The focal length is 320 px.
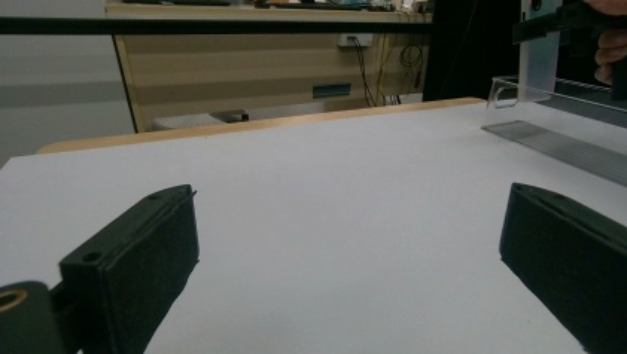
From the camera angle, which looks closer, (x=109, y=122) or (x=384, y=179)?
(x=384, y=179)

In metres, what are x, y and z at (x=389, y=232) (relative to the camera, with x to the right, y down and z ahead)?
(0.059, 0.044, 0.252)

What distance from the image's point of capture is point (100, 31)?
89.4cm

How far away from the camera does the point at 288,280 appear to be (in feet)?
0.674

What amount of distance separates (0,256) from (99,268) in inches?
9.33

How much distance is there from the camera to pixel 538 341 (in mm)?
173

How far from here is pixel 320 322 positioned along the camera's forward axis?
0.179m

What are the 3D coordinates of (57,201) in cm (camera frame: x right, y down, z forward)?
(-21.9, 2.1, 27.4)

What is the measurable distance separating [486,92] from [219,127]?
1.227 meters

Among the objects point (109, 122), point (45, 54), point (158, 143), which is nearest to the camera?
point (158, 143)

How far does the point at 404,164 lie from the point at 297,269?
0.202 metres

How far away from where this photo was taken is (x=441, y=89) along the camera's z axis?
151.9cm

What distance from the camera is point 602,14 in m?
0.334

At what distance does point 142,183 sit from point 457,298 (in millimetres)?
281

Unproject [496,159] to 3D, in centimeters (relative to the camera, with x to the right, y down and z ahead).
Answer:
(21.8, -2.0, 38.2)

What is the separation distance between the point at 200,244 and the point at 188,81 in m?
1.281

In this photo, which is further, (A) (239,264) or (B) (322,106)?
(B) (322,106)

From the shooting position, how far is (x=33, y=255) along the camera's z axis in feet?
0.711

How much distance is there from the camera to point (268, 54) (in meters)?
1.429

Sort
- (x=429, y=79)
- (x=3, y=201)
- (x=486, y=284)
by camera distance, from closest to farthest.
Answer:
(x=486, y=284), (x=3, y=201), (x=429, y=79)

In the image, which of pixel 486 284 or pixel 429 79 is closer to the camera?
pixel 486 284

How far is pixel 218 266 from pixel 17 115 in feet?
4.506

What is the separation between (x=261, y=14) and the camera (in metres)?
1.333
